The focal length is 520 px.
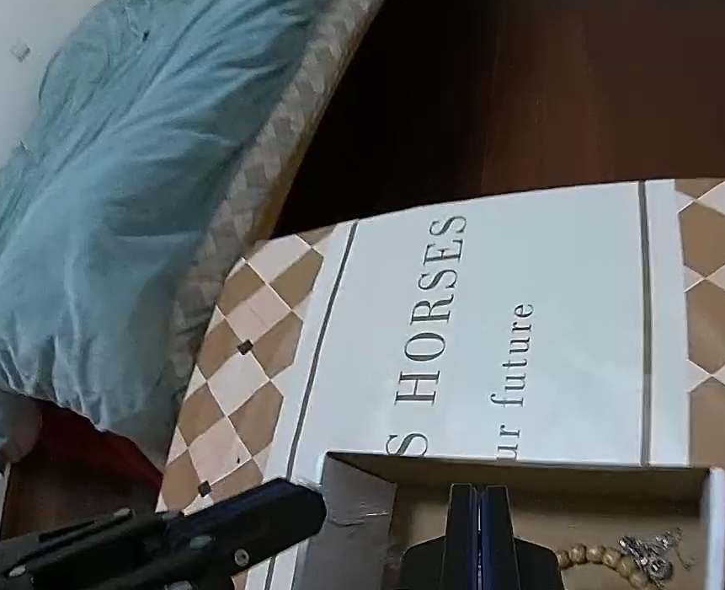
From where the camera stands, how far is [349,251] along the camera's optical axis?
41.6 centimetres

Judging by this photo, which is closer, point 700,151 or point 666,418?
point 666,418

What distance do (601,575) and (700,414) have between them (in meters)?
0.10

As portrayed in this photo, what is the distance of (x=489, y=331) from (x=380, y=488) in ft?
0.38

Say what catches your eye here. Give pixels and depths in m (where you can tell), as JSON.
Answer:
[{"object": "beaded bracelet", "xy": [616, 566]}, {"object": "white printed sheet", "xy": [482, 318], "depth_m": 0.316}, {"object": "open cardboard box", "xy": [713, 545], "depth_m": 0.129}, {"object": "blue quilt", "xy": [162, 132], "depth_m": 0.532}]

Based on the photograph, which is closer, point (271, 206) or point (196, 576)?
point (196, 576)

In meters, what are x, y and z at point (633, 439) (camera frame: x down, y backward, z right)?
(0.071, -0.227, 0.134)

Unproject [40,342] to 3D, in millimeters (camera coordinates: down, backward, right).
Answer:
(32, -432, -315)

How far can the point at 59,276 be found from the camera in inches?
17.60

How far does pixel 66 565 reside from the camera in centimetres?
13.9

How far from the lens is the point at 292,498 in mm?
165

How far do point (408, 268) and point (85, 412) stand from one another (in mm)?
338

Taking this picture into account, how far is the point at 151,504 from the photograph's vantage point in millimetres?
1090

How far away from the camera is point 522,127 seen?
3.500 feet

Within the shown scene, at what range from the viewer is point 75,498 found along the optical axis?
1.29 m

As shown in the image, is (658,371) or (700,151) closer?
(658,371)

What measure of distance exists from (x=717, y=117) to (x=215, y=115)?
89.9 centimetres

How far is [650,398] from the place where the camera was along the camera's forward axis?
0.762 feet
